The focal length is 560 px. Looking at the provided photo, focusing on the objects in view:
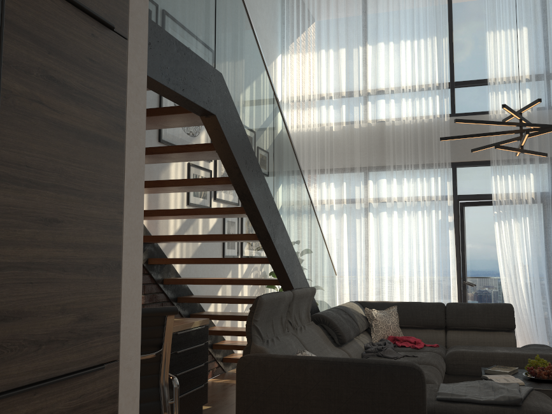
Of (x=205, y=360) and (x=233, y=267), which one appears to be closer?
(x=205, y=360)

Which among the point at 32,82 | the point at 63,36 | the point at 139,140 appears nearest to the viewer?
the point at 32,82

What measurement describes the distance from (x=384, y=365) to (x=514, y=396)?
71 centimetres

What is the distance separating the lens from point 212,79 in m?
3.16

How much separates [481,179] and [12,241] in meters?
6.80

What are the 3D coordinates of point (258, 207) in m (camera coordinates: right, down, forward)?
(-0.12, 0.00, 3.78)

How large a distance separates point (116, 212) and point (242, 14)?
219 centimetres

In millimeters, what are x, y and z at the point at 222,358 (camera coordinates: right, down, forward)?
(-566, 1612, 6020)

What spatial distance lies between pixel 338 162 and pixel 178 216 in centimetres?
395

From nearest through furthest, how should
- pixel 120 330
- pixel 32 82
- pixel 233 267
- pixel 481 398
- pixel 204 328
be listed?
pixel 32 82 < pixel 120 330 < pixel 481 398 < pixel 204 328 < pixel 233 267

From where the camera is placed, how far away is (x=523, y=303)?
21.8 feet

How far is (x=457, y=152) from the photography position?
7.39 meters

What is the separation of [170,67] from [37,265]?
1.37 metres

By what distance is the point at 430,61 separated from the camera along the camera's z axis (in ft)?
24.5

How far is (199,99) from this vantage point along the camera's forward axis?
2.99 metres

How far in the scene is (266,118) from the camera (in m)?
4.12

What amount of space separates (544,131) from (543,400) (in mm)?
1854

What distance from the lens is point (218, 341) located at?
19.4ft

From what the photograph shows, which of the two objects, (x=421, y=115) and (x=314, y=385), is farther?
(x=421, y=115)

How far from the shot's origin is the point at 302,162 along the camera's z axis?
7877 millimetres

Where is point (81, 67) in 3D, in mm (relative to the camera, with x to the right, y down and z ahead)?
(-625, -449, 1835)

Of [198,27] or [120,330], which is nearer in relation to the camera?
[120,330]

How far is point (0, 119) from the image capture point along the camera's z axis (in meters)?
1.52
